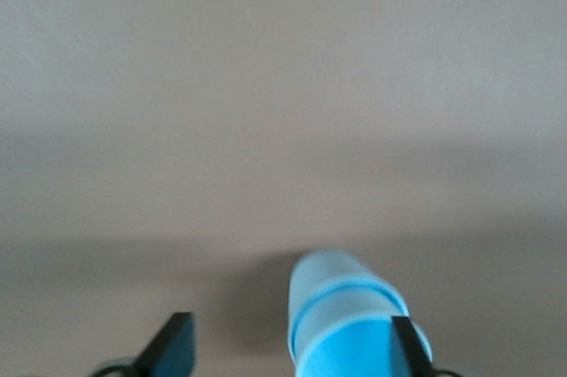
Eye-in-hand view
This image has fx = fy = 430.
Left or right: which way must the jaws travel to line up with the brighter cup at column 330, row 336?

From what I can see, right.

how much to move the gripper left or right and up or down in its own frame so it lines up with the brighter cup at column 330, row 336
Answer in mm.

It's 17 millimetres to the right and 29 millimetres down.

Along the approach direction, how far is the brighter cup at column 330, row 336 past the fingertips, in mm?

The brighter cup at column 330, row 336 is 72 millimetres ahead.

